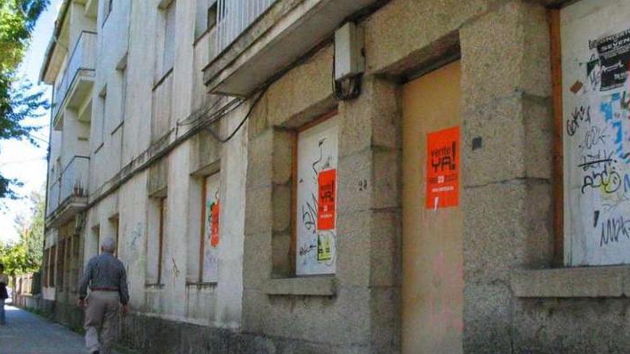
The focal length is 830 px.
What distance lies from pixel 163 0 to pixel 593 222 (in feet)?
34.7

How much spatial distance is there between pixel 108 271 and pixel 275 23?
17.7 feet

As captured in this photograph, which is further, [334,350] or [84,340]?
[84,340]

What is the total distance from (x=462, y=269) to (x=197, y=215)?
6210mm

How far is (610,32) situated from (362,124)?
8.02 ft

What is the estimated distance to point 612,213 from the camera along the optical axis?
4446 mm

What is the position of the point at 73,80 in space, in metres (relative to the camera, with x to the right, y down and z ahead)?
(-6.68, -2.67, 22.98)

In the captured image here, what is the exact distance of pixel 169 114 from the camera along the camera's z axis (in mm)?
12669

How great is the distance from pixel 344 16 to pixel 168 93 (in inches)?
255

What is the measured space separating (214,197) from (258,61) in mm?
3106

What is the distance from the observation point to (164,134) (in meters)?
12.8

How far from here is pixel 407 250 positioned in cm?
641

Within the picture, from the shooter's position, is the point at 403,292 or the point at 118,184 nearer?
the point at 403,292

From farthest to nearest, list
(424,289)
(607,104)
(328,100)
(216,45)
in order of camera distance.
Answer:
1. (216,45)
2. (328,100)
3. (424,289)
4. (607,104)

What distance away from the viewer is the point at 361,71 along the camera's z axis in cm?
669

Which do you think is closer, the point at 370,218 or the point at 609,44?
the point at 609,44

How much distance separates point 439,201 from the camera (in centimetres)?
611

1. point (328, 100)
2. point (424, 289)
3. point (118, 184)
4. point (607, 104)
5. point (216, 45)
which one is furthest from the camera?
point (118, 184)

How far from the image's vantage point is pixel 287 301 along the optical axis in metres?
7.77

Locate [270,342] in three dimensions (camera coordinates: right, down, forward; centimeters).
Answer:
(-43, 157, 793)

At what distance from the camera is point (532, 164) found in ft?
15.5

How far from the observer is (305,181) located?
27.1 feet

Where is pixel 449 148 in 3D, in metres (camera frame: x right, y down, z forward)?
(0.98, -0.21, 6.06)
